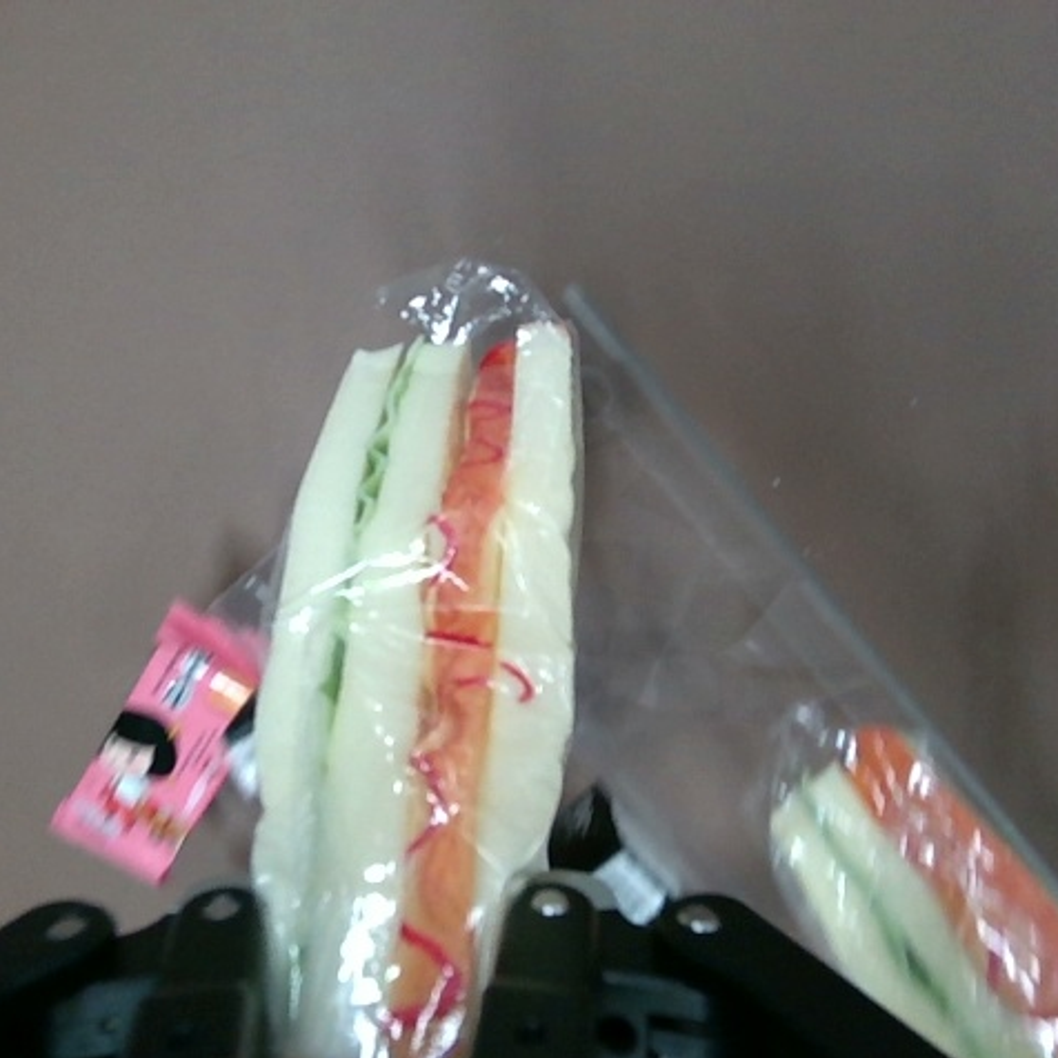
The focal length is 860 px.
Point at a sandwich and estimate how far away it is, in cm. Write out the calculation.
Location: (418, 683)
Edges: (261, 690), (572, 695)
Size in pixels = √((572 - 261)² + (695 - 690)²) = 311 px
Physical size ≈ 4.8 cm
Distance = focal length · physical size / size in pixels = 860 · 4.8 / 311 = 13.3 cm
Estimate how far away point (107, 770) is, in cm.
33.9
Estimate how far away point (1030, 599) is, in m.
0.366
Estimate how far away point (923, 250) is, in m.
0.347
